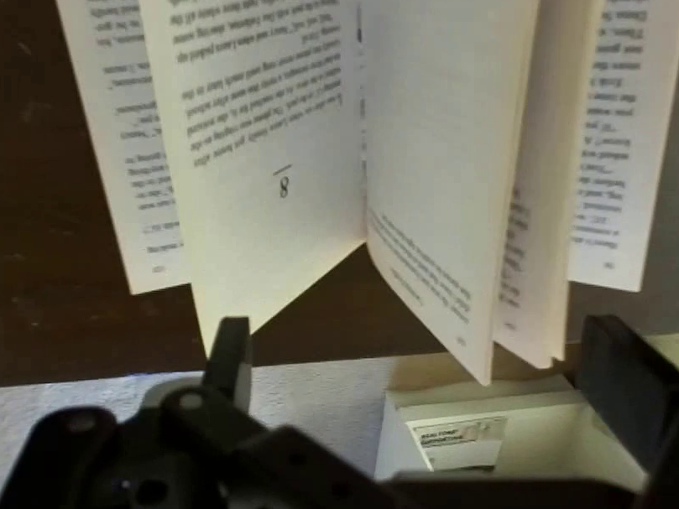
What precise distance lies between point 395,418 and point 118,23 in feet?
3.545

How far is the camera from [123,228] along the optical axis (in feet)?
0.724

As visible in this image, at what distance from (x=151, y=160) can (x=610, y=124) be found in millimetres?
160

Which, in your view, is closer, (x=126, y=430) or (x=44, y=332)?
(x=126, y=430)

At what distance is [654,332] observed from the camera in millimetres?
376

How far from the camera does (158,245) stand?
0.229 meters

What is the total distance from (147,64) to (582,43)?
0.128m

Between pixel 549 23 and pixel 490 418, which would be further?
pixel 490 418

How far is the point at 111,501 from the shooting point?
0.344ft

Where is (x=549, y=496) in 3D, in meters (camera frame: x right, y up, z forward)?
(0.031, -0.036, 0.093)

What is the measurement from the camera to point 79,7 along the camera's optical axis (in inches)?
7.14

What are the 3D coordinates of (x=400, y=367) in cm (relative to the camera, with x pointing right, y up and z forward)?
(11.7, -22.0, 120.2)

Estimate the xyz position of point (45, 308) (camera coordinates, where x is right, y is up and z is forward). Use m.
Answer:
(-0.133, -0.024, 0.271)

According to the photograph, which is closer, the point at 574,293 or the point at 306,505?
the point at 306,505

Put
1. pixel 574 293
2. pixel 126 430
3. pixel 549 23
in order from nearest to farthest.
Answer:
pixel 126 430, pixel 549 23, pixel 574 293

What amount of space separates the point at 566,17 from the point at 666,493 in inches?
4.61

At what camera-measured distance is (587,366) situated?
161 millimetres

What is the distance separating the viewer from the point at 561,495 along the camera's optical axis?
94 millimetres

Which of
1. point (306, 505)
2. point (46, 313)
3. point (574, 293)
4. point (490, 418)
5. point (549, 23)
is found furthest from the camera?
point (490, 418)

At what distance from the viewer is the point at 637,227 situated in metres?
0.251

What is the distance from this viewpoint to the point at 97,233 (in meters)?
0.262

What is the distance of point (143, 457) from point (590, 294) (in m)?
0.297

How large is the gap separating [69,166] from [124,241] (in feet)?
0.162
